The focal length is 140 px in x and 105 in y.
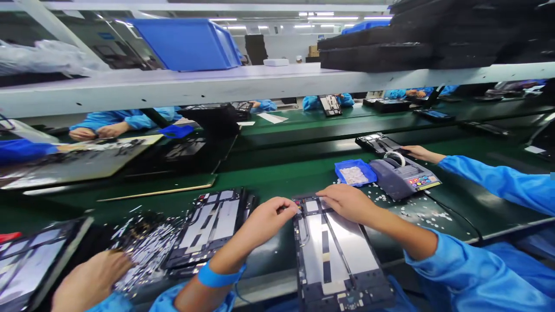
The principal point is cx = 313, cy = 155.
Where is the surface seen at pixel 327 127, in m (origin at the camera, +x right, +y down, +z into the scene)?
(0.119, -0.311, 1.152)

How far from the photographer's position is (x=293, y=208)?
0.302 metres

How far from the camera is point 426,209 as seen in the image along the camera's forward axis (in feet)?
1.524

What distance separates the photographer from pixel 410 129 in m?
1.101

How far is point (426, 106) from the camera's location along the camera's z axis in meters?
1.206

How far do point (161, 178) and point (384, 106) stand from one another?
1.765m

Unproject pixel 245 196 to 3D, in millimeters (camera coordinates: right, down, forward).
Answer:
(-234, 185, 474)

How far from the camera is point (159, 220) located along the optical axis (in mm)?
459

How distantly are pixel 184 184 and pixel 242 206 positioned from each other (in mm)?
742

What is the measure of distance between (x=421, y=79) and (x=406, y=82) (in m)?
0.037

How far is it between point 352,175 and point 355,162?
0.253ft

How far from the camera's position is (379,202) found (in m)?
0.489

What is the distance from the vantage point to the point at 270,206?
0.908 ft

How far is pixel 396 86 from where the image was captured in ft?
1.112

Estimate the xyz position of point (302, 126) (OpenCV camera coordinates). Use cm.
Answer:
(-9.5, -32.9, 115.5)

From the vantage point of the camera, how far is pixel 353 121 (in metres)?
1.200

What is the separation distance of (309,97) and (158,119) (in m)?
1.066
